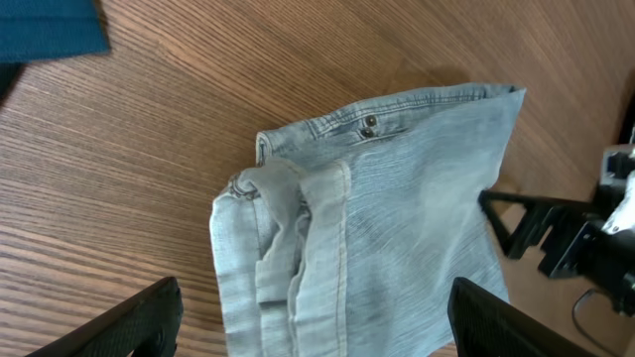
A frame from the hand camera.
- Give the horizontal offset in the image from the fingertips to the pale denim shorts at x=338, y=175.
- Right 14 mm
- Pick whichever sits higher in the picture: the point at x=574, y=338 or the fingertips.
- The fingertips
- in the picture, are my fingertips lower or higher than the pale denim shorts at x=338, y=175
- Lower
